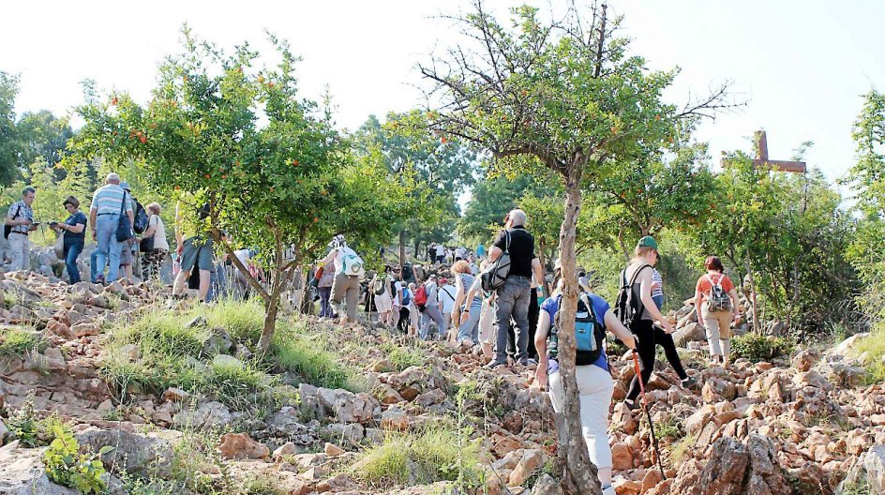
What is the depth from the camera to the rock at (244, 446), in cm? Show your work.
Opposite edges: (218, 447), (268, 447)
Actual size across the view ≈ 33.5 cm
Apparent size = 268 - 218 = 50 px
Focal length ≈ 820 px
Distance from the camera = focal length × actual size / apparent size = 820 × 33.5 / 50 = 549.4 cm
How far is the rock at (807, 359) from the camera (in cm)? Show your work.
Opposite edges: (796, 370), (816, 352)
Actual size across the view ≈ 30.9 cm
Apparent size = √((816 - 796)² + (370 - 352)²) = 27 px
Distance from the camera = focal length × actual size / apparent size = 820 × 30.9 / 27 = 938.4 cm
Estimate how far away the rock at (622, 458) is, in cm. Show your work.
Opposite edges: (622, 442), (622, 470)
Actual size across the view ≈ 22.5 cm
Apparent size = 470 - 442 = 28 px
Distance from the camera = focal length × actual size / apparent size = 820 × 22.5 / 28 = 658.9 cm
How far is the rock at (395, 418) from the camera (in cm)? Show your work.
Opposite edges: (380, 419), (410, 419)
Actual size across the view ≈ 23.0 cm
Apparent size = 410 - 380 = 30 px
Distance from the camera = focal length × actual size / apparent size = 820 × 23.0 / 30 = 628.7 cm
